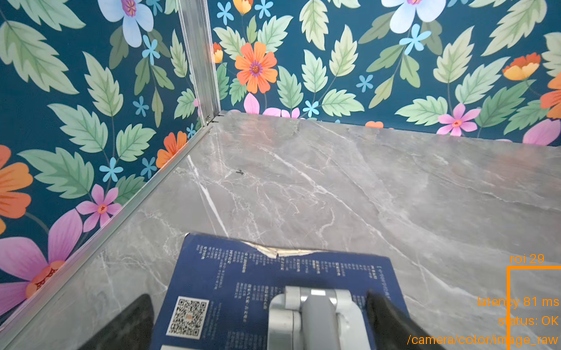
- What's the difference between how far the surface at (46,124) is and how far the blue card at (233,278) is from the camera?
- Approximately 38 millimetres.
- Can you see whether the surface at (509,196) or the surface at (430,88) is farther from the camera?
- The surface at (430,88).
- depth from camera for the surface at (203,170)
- Approximately 305 millimetres.
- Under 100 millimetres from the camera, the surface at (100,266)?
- Nope.
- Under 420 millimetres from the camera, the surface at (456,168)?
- Yep.
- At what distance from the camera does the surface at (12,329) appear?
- Approximately 162 millimetres.
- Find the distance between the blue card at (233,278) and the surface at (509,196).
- Approximately 332 millimetres.
